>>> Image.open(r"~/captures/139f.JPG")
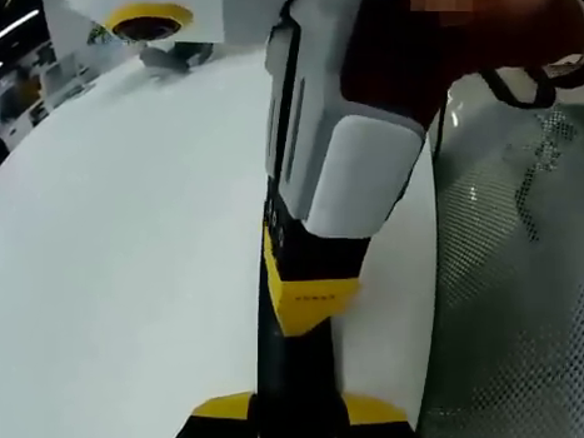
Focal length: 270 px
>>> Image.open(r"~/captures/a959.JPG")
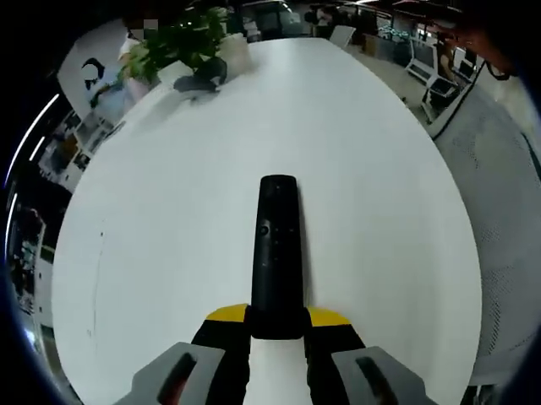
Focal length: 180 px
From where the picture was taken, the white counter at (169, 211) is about 8.0 inches away.
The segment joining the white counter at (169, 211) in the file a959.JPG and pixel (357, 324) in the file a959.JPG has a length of 9.7 inches.
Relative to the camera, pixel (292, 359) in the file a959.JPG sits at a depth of 4.6 inches.
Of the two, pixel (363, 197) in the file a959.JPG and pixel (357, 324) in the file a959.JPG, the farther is pixel (363, 197) in the file a959.JPG.
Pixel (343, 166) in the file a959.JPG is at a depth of 7.7 inches.
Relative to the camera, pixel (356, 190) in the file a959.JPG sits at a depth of 7.0 inches.
